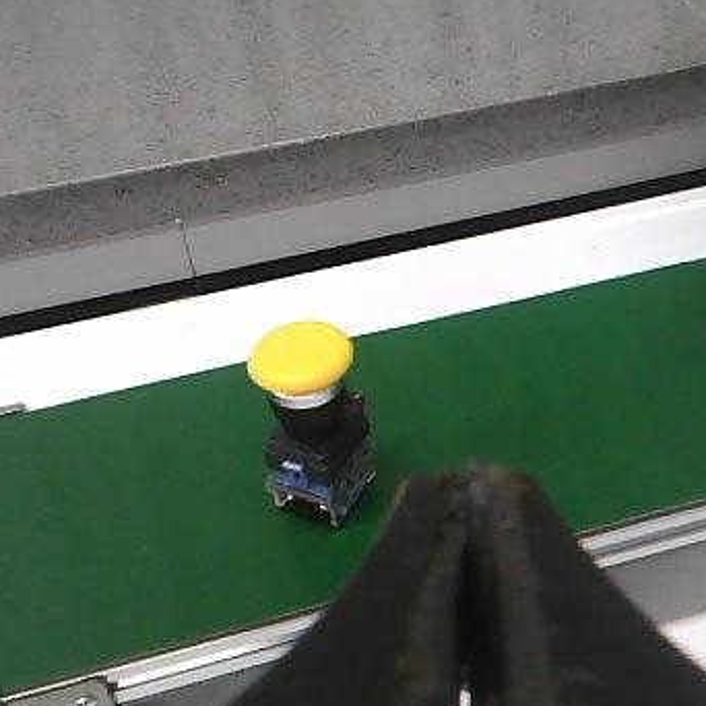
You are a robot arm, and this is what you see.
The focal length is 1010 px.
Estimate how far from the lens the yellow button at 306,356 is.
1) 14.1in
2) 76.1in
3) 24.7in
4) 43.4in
1

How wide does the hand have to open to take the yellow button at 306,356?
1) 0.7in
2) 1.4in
2

